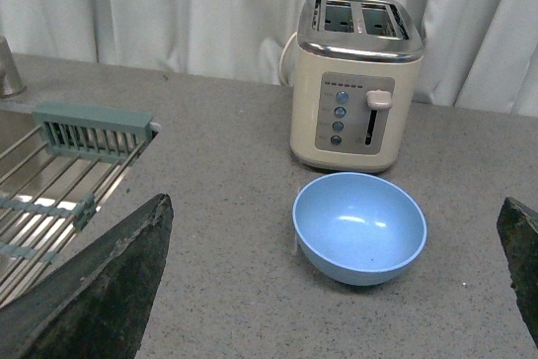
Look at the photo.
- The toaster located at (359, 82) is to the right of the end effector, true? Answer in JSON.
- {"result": true}
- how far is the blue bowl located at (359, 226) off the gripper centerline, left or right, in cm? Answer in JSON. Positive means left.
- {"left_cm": -6.6}
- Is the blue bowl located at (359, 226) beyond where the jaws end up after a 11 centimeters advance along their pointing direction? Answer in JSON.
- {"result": true}
